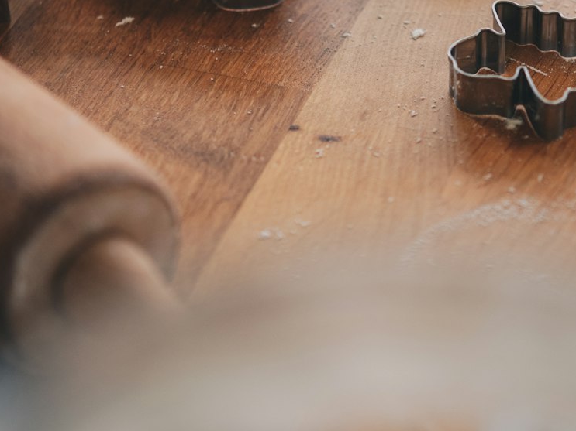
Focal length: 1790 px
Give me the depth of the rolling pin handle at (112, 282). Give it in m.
0.392
